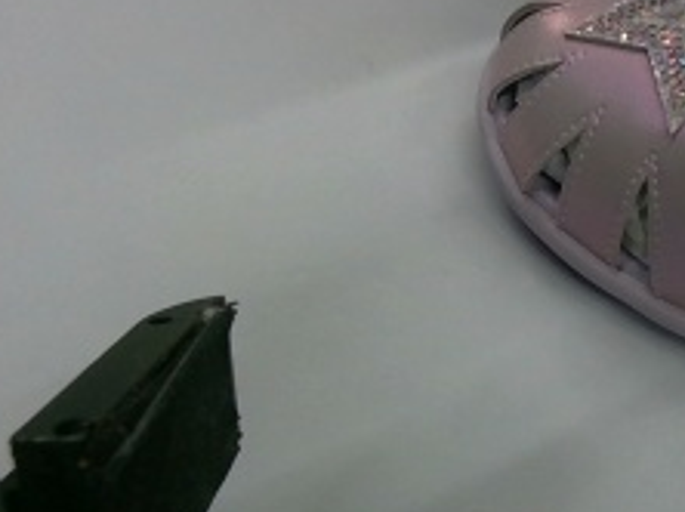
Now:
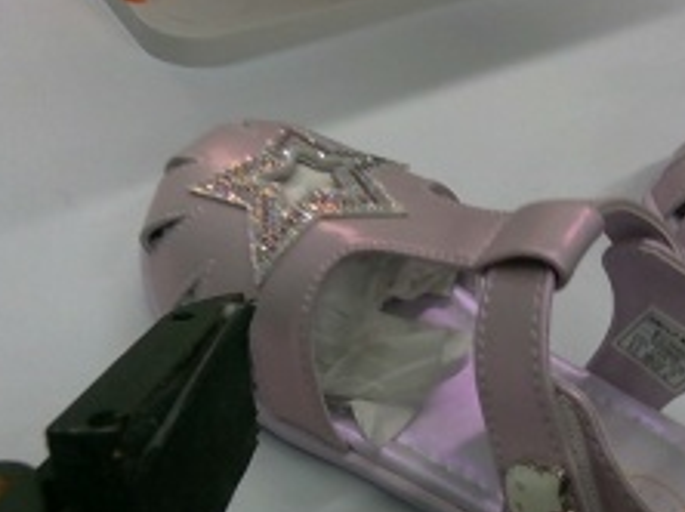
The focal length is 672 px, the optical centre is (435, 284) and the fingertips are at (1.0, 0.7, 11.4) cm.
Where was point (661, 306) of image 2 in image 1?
out of view
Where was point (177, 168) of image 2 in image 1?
[530, 17]
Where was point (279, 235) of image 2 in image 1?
out of view
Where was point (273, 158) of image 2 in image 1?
out of view
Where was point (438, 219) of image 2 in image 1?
out of view
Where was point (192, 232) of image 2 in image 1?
[572, 81]
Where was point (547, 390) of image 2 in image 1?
out of view
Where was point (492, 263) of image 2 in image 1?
out of view
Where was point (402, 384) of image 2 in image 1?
out of view
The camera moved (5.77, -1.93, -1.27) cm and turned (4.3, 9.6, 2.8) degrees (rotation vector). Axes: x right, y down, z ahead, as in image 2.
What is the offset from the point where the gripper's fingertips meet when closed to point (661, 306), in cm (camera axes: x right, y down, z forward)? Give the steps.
In image 1: out of view, so can't triangulate
Estimated depth ≈ 14.6 cm
Right of the camera = (x - centre x) * depth / focal length = (661 - 435) * 14.6 / 672 = 4.9 cm
Down from the camera = (y - centre y) * depth / focal length = (306 - 284) * 14.6 / 672 = 0.5 cm
Offset = (right, down, depth) - fingertips = (4.9, 0.5, 14.6) - (1.0, 0.7, 11.4) = (3.9, -0.2, 3.2) cm
Between the fingers? no
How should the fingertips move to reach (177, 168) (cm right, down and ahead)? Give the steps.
In image 1: (530, 17)
Lens distortion: small
With the camera's turn undone = (530, 17) rotated by (-4.3, -9.6, -2.8) degrees = (404, 74)
Parallax in x = 404 - 177 = 227 px
Pixels from centre = 404 - 435 = -31 px
Depth = (focal length * move right - pixels from centre * move ahead) / parallax = (672 * 5.77 - (-31) * (-1.27)) / 227 = (3877.44 - 39.37) / 227 = 3838.07 / 227 = 16.9 cm
Right of the camera = (x - centre x) * depth / focal length = (177 - 435) * 16.9 / 672 = -6.5 cm
Down from the camera = (y - centre y) * depth / focal length = (168 - 284) * 16.9 / 672 = -2.9 cm
Offset = (right, down, depth) - fingertips = (-6.5, -2.9, 16.9) - (1.0, 0.7, 11.4) = (-7.5, -3.6, 5.5) cm
Between the fingers? no
